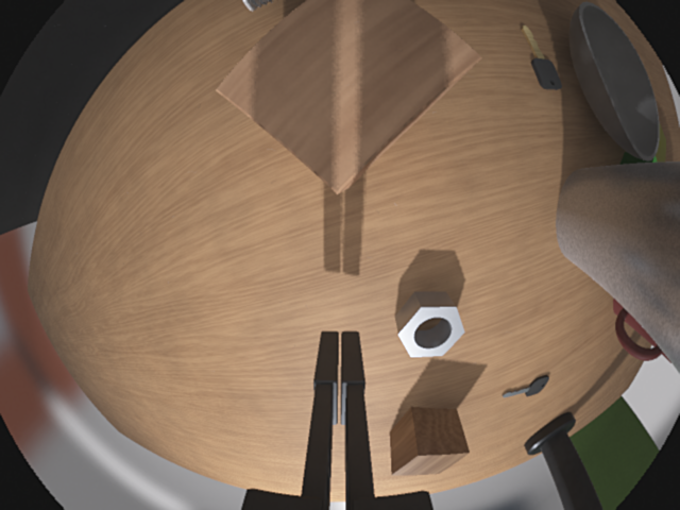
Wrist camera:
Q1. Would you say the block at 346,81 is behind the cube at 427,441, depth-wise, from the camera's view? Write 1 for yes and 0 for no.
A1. 0

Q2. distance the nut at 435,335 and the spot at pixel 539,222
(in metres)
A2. 0.09 metres

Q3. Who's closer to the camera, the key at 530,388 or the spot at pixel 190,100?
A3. the spot at pixel 190,100

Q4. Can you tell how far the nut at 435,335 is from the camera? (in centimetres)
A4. 12 centimetres

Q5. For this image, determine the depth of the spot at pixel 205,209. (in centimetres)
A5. 12 centimetres

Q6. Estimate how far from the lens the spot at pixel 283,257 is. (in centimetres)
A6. 12 centimetres

